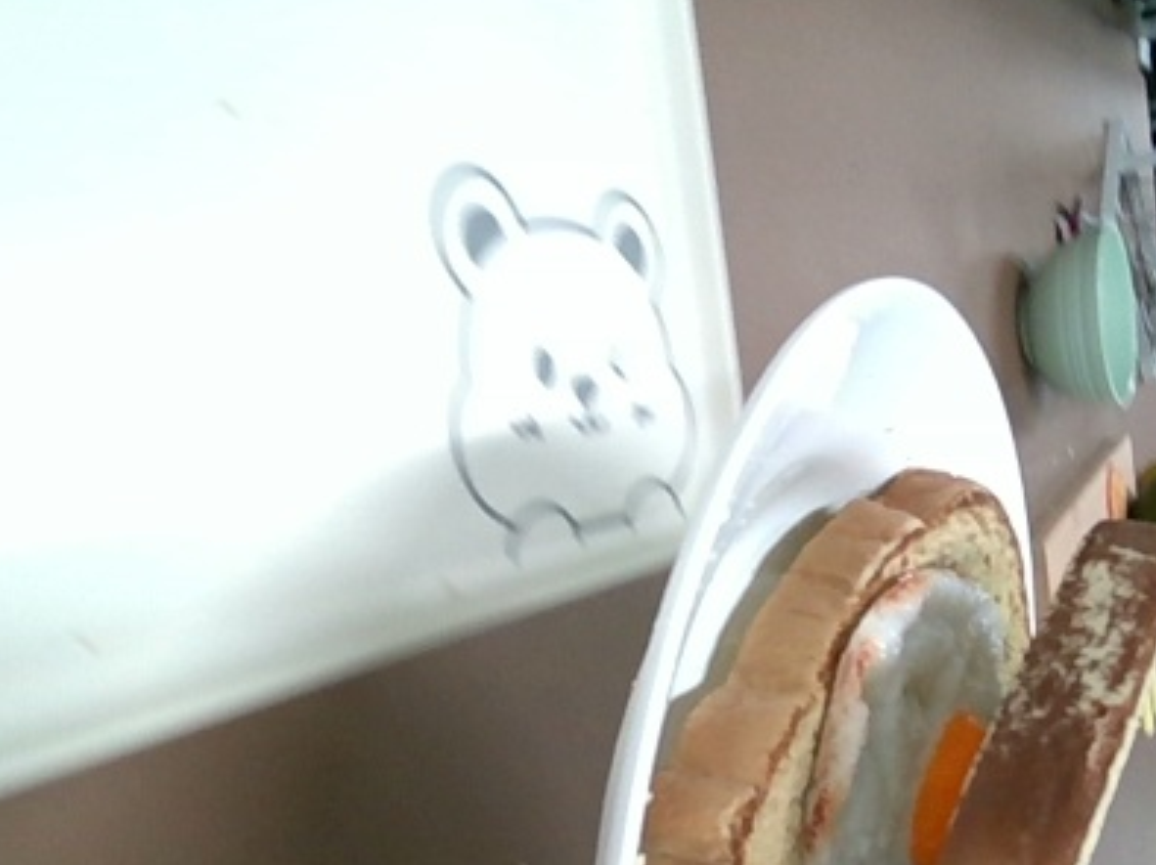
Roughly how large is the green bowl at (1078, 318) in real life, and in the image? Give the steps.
Actual span ≈ 9.8 cm
Edges: (1071, 241), (1084, 396)
Span in pixels = √((1084 − 1071)² + (396 − 241)²) = 156 px
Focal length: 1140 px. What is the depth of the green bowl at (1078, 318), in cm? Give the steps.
Depth = focal length × actual span ÷ span in pixels = 1140 × 9.8 ÷ 156 = 71.6 cm
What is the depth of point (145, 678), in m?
0.206
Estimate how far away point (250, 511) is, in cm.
22.7
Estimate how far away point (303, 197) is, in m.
0.241
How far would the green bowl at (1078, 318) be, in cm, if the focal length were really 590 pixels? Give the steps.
Depth = focal length × actual span ÷ span in pixels = 590 × 9.8 ÷ 156 = 37.1 cm
